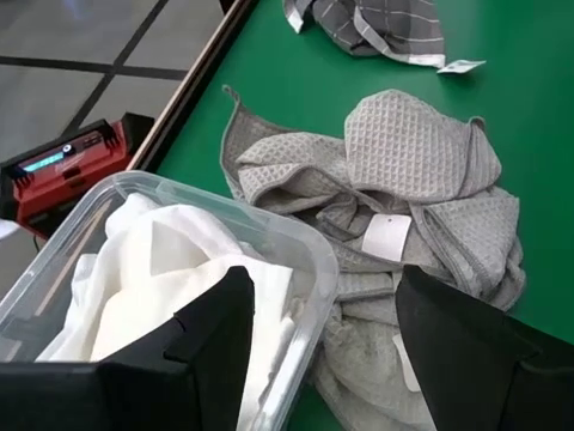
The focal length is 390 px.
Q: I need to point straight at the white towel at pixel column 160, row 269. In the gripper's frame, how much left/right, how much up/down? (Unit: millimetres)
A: Move 87 millimetres to the left and 53 millimetres down.
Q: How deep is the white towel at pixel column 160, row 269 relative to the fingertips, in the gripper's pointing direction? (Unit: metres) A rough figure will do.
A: 0.11 metres in the pointing direction.
